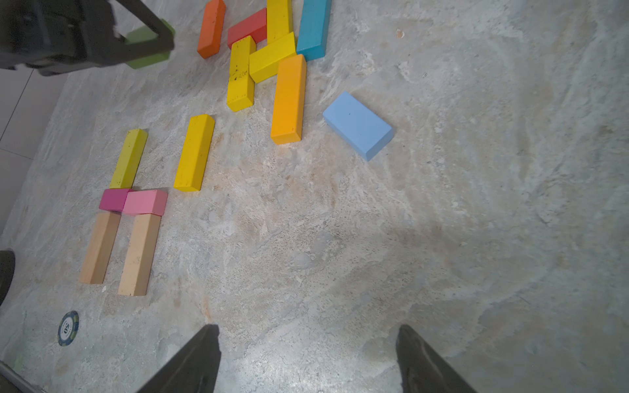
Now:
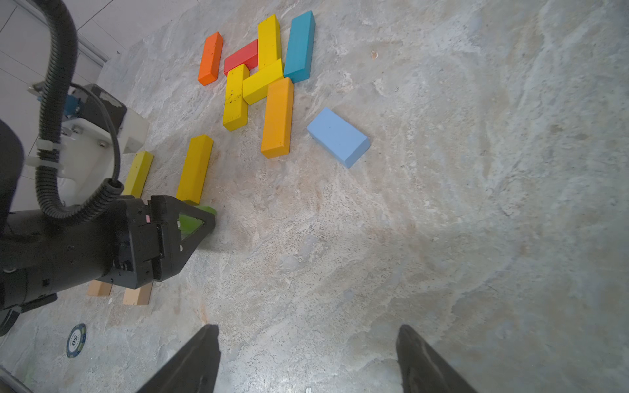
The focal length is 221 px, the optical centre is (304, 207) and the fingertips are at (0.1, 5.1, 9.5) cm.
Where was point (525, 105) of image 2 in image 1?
[572, 101]
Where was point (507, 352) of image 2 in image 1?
[537, 367]
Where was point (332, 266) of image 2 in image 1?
[348, 266]
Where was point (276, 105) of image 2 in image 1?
[287, 85]
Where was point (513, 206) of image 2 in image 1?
[551, 213]
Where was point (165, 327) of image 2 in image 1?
[165, 320]
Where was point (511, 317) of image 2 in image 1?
[543, 331]
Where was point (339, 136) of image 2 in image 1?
[359, 125]
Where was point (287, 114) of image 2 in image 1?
[300, 96]
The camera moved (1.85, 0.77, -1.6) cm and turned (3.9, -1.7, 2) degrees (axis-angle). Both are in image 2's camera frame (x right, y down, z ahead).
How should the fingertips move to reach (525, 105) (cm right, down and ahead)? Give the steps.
Match in image 1: (572, 101)
Lens distortion: small
Corrected for the turn = (572, 101) rotated by (-3.9, 1.7, -2) degrees = (576, 106)
Parallax in x = 576 - 525 = 51 px
Pixels from centre = 576 - 304 = 272 px
Depth = (focal length · move right - pixels from centre · move ahead) / parallax = (221 · 1.85 - 272 · (-1.6)) / 51 = (408.85 - (-435.2)) / 51 = 844.05 / 51 = 16.6 cm
Right of the camera ≈ 16.7 cm
Down from the camera ≈ -7.2 cm
Offset = (right, down, depth) - fingertips = (16.7, -7.2, 16.6) - (0.1, 5.1, 9.5) = (16.6, -12.3, 7.1) cm
If I closed now, would that point be between the fingertips? no
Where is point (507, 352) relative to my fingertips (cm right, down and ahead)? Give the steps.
Match in image 1: (537, 367)
Lens distortion: small
Corrected for the turn = (537, 367) rotated by (-3.9, 1.7, -2) degrees = (571, 388)
Parallax in x = 571 - 507 = 64 px
Pixels from centre = 571 - 304 = 267 px
Depth = (focal length · move right - pixels from centre · move ahead) / parallax = (221 · 1.85 - 267 · (-1.6)) / 64 = (408.85 - (-427.2)) / 64 = 836.05 / 64 = 13.1 cm
Right of the camera ≈ 12.1 cm
Down from the camera ≈ 8.0 cm
Offset = (right, down, depth) - fingertips = (12.1, 8.0, 13.1) - (0.1, 5.1, 9.5) = (12.0, 2.9, 3.6) cm
If I closed now, would that point be between the fingertips? no
